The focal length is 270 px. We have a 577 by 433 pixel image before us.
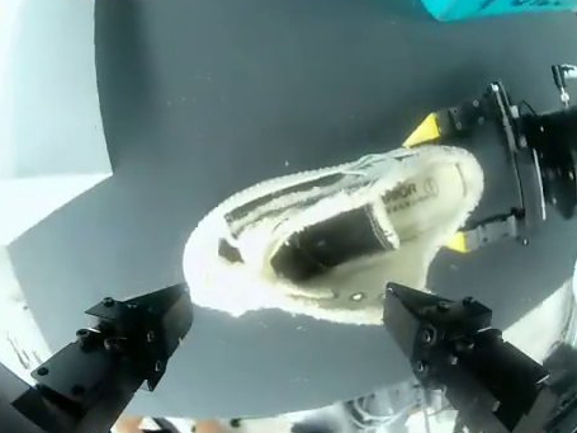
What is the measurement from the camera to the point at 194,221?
0.25 m

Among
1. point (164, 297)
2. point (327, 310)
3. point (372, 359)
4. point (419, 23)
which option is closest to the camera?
point (164, 297)

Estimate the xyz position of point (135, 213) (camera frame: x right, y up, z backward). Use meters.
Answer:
(-0.166, 0.000, -0.257)

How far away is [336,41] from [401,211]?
168 mm

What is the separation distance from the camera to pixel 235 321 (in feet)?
0.88

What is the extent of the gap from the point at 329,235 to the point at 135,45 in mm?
297

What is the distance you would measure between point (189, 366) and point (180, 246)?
0.16 metres

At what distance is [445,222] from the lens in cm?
19.0

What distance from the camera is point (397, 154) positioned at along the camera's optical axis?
189 mm

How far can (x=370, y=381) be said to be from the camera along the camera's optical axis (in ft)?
0.88

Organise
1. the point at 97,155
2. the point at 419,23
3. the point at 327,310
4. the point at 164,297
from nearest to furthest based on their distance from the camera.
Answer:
the point at 164,297 < the point at 327,310 < the point at 419,23 < the point at 97,155

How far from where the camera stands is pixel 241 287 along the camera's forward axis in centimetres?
18.1

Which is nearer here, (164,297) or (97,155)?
(164,297)

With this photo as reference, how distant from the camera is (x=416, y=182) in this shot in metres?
0.20

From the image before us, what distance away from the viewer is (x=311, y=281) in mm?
173

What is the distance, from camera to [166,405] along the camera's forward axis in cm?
31.1

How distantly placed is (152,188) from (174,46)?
0.15m

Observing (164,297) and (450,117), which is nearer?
(164,297)

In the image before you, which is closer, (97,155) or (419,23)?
(419,23)

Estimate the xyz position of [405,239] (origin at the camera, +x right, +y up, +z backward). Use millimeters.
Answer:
(94, -20, -202)

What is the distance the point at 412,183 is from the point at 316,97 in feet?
0.37

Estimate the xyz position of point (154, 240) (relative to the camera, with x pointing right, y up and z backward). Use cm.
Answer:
(-14.3, -2.8, -26.0)

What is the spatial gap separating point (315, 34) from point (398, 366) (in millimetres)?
369
